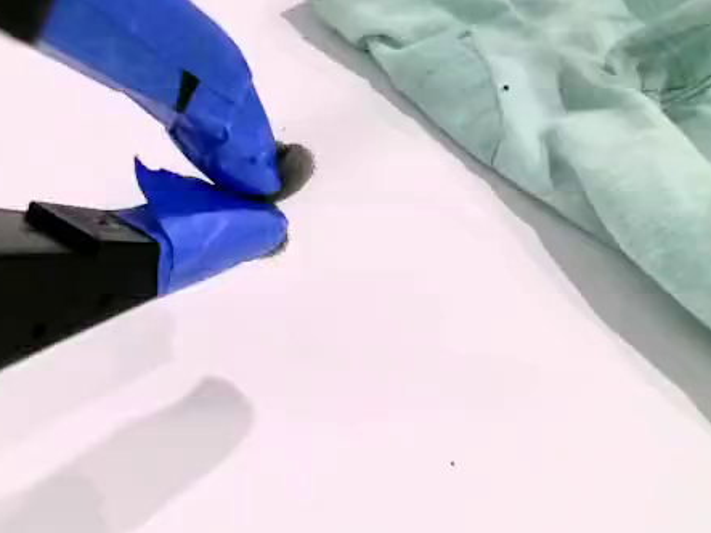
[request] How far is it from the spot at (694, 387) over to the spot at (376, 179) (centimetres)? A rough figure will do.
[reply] Around 11 cm
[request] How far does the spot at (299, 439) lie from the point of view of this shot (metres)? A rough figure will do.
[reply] Around 0.14 m
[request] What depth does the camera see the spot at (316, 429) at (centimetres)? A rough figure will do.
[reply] Around 15 cm
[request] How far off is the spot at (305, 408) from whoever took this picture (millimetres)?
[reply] Around 150 mm
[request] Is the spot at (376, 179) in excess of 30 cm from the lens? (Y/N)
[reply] N
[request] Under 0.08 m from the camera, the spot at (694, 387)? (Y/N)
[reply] N
